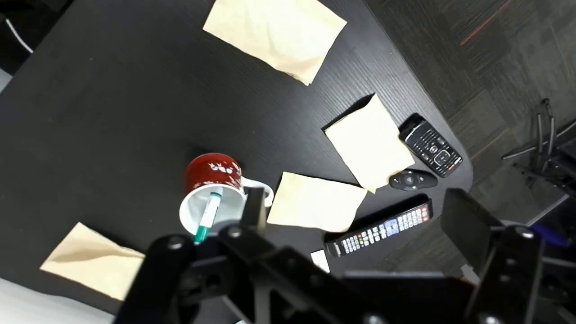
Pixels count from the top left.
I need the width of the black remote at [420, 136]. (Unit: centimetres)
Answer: Roughly 5.3 cm
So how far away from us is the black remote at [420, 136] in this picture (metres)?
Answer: Roughly 0.572 m
